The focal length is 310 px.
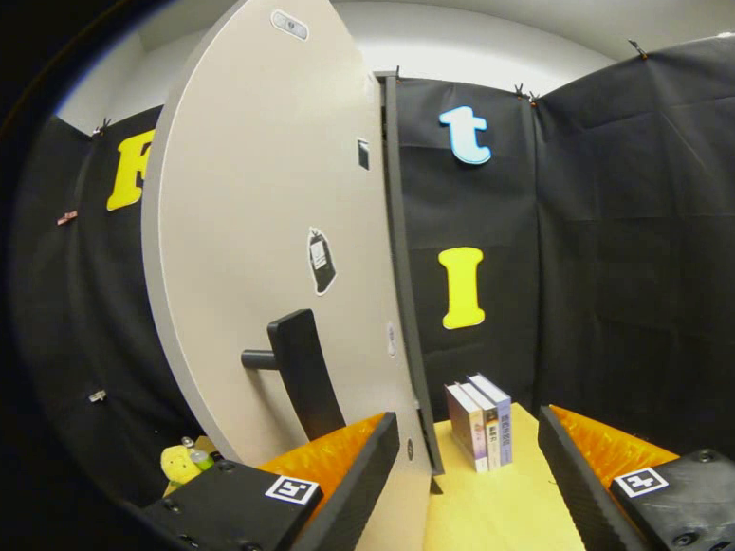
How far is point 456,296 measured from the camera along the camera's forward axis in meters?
0.997

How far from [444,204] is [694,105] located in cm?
87.2

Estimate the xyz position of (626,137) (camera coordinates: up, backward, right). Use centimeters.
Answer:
(50.4, -60.4, 72.6)

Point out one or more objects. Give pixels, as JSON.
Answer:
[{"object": "cabinet door", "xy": [266, 242]}]

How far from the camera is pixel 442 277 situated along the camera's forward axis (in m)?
0.983

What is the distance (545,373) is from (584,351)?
0.747 feet

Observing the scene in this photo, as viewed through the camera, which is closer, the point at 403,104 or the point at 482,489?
the point at 482,489

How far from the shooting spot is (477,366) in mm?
1037

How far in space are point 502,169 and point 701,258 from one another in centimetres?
75.1

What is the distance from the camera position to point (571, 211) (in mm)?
868

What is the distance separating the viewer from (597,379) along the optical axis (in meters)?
0.798

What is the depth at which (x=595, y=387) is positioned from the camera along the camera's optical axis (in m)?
0.805

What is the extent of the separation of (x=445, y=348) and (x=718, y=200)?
39.27 inches

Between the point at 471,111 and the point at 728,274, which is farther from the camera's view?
the point at 471,111

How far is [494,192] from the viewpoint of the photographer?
3.209 feet

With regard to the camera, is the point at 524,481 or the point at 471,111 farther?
the point at 471,111

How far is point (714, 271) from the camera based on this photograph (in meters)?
0.392

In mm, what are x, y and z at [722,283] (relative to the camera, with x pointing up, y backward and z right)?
(-14, -369, 818)
